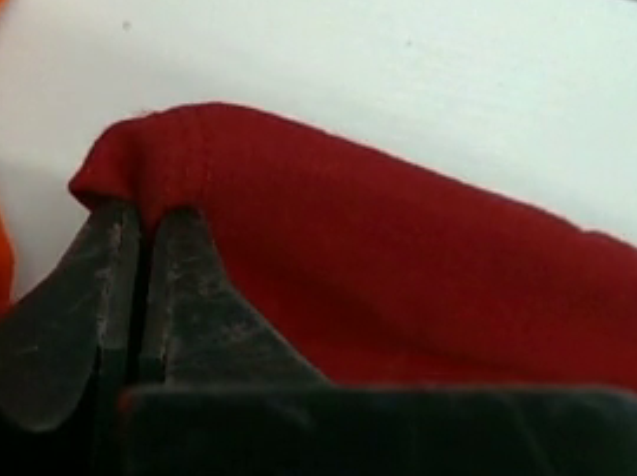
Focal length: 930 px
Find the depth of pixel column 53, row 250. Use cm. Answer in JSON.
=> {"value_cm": 23.8}
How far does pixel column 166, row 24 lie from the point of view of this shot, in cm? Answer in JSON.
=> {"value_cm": 25.9}
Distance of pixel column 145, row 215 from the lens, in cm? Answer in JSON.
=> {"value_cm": 13.7}
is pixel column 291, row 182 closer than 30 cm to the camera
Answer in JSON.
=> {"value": true}
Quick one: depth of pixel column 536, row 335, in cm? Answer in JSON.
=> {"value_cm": 21.8}
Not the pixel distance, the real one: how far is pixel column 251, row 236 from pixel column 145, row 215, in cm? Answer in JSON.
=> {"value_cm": 3.5}
